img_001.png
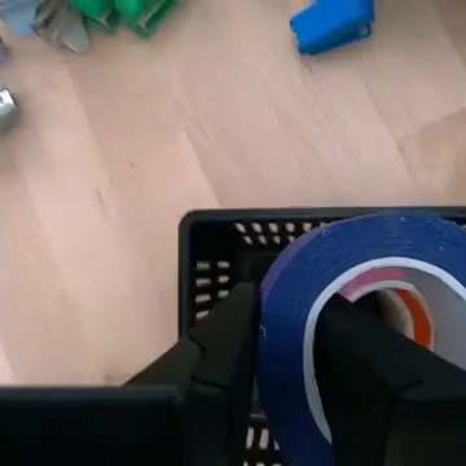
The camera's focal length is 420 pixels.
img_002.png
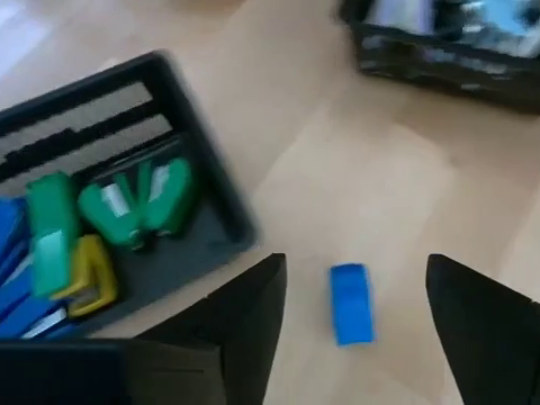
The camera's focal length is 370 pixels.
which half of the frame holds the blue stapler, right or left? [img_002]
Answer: left
